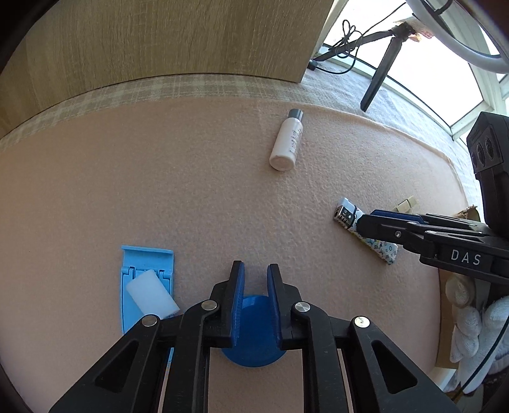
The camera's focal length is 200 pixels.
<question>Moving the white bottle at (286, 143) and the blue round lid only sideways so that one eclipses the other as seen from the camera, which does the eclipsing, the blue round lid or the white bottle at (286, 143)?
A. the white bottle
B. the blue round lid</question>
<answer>B</answer>
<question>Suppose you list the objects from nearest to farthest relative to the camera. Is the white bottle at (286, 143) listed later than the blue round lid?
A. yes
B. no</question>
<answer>A</answer>
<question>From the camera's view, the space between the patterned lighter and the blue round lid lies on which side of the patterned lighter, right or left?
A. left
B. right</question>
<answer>A</answer>
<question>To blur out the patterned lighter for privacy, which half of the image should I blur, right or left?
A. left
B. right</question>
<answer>B</answer>
